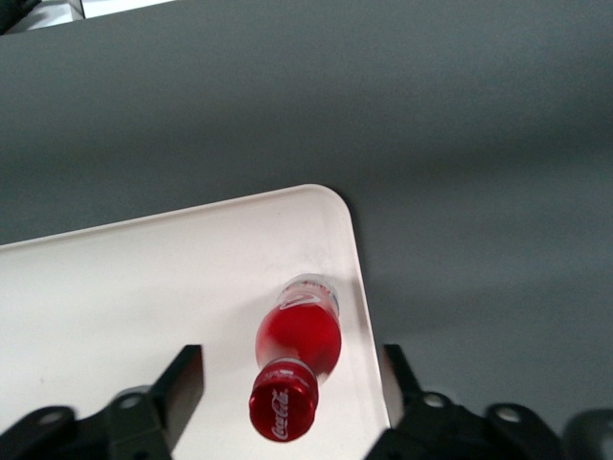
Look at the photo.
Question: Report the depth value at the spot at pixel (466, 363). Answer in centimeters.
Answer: Approx. 32.6 cm.

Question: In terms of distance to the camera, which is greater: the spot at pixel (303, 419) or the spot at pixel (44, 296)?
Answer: The spot at pixel (44, 296).

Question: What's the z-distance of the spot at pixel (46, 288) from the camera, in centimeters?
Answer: Approx. 33.3 cm.

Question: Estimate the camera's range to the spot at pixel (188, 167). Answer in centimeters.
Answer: Approx. 32.6 cm.

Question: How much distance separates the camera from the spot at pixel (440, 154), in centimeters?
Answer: Approx. 32.0 cm.

